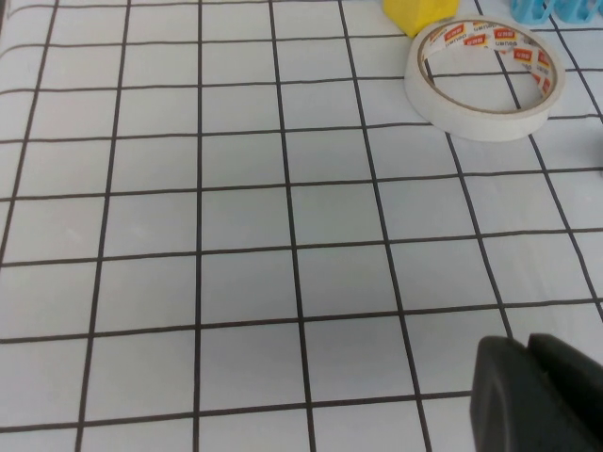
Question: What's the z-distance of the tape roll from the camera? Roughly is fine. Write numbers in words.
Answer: Thirty-eight centimetres

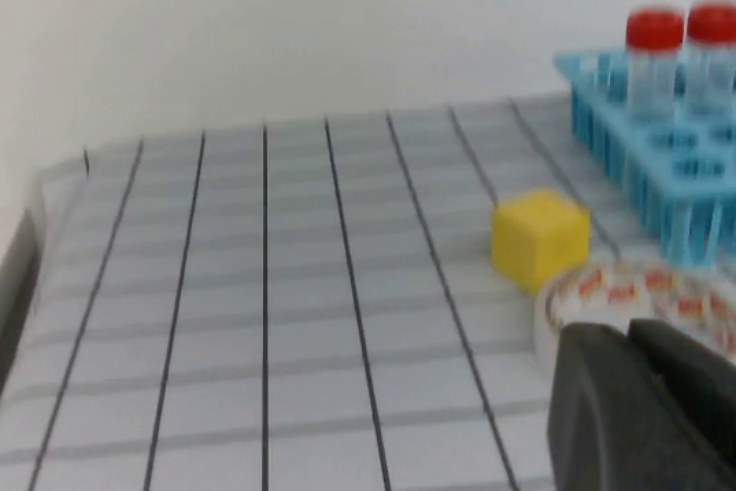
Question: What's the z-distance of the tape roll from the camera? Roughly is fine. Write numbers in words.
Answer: Forty-three centimetres

